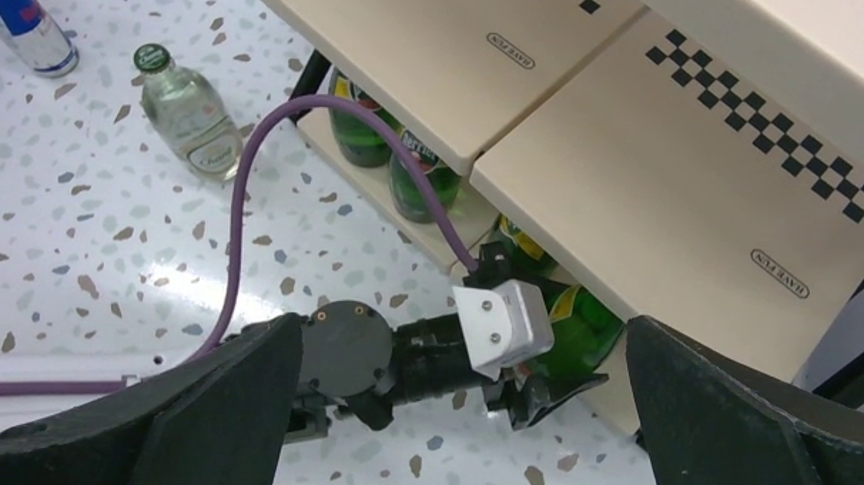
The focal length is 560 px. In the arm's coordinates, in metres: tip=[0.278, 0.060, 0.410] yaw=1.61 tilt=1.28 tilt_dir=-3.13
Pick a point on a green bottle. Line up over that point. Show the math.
Green bottle: at (588, 328)
Where the gripper would land: (439, 447)
Offset right in the picture: about 0.106 m
Offset up in the picture: about 0.072 m
Picture right, in the arm's axes = (cos(yaw), sin(yaw)) = (cos(1.61), sin(1.61)) = (-0.039, 0.999)
Picture up, in the arm's axes = (-sin(yaw), cos(yaw)) = (-0.999, -0.039)
Move = offset right * picture right + offset up * picture up = 0.106 * (-0.039, 0.999) + 0.072 * (-0.999, -0.039) = (-0.076, 0.103) m
Target = tip + move = (0.278, 0.060) + (-0.076, 0.103) = (0.202, 0.163) m
Length of the move = sqrt((-0.076)^2 + 0.103^2) = 0.128 m
Lined up before the move (within 0.02 m)? 0.128 >= 0.02, so no
